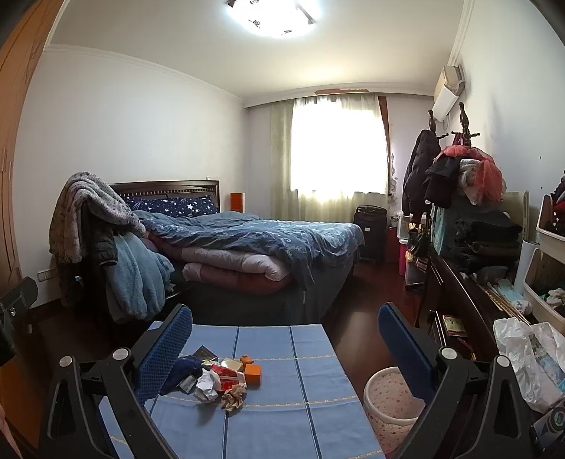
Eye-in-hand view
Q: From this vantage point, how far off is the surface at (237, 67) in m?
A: roughly 2.44 m
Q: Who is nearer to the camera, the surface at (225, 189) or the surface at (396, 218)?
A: the surface at (396, 218)
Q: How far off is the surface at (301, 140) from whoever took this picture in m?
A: roughly 3.37 m
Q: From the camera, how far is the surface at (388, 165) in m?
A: roughly 2.88 m
